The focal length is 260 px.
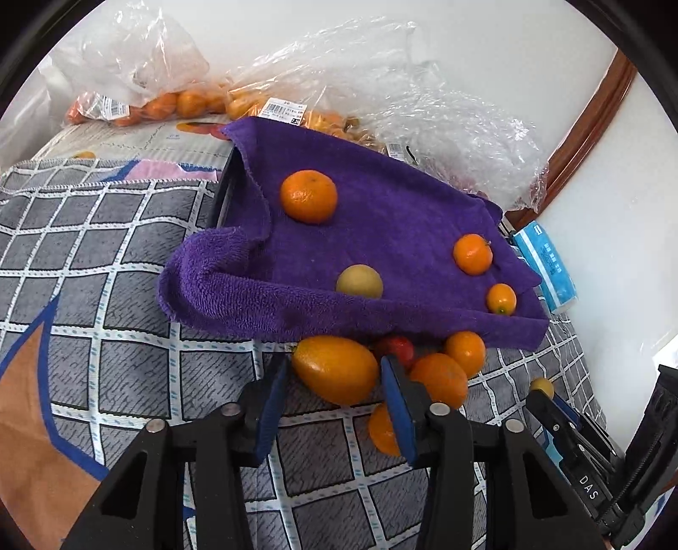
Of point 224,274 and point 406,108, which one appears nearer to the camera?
point 224,274

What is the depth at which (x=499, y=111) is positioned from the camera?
0.702 ft

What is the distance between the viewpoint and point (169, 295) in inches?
3.83

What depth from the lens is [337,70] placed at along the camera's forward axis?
24.5 centimetres

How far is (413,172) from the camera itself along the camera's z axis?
27.6 cm

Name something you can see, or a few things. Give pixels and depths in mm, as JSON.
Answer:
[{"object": "oval orange", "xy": [334, 369], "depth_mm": 107}, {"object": "towel-lined tray", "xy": [381, 220], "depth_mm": 230}, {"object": "red fruit", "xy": [398, 346], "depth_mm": 133}]

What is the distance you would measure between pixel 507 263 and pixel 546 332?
0.115m

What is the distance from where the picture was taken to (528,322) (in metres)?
0.191

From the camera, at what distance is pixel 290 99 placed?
0.252 metres

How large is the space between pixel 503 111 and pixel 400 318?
1.006ft

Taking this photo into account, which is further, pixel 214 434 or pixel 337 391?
pixel 337 391

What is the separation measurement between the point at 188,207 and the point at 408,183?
0.241 metres

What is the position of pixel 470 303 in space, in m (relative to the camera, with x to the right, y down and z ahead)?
(0.124, 0.009, 0.216)

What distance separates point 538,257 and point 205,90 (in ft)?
1.821

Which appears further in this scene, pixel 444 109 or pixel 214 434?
pixel 444 109

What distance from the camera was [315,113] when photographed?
0.846 ft

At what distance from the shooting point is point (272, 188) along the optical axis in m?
0.193

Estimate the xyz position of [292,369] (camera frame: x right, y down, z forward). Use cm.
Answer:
(-2.0, 3.6, 12.0)
